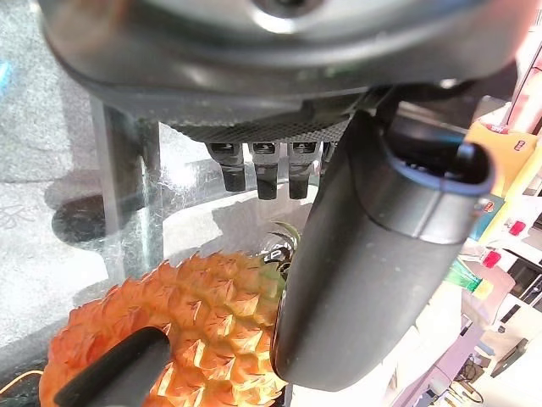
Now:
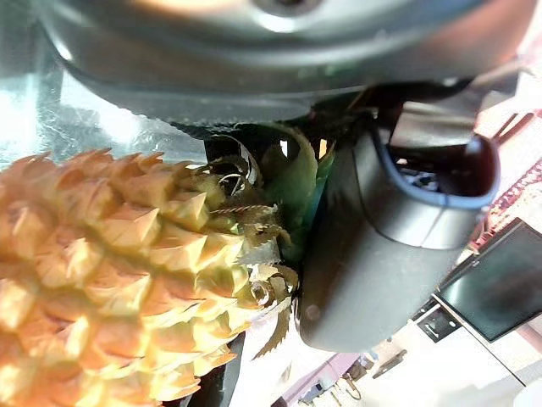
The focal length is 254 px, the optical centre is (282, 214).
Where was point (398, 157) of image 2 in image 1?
on the gripper
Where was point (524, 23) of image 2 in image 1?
on the gripper
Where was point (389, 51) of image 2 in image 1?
on the gripper
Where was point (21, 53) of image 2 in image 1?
[120, 121]
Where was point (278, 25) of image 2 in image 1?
on the gripper
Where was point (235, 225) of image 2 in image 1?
moved
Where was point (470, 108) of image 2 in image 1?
on the gripper
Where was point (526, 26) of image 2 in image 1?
on the gripper
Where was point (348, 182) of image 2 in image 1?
on the gripper
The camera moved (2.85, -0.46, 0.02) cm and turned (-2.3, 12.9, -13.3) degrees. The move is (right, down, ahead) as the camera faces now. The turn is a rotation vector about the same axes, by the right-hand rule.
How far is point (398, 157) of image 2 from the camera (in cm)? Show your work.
In image 1: it moves with the camera, so can't triangulate
Depth: about 5.2 cm
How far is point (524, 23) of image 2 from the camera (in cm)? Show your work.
In image 1: it moves with the camera, so can't triangulate
Depth: about 3.8 cm
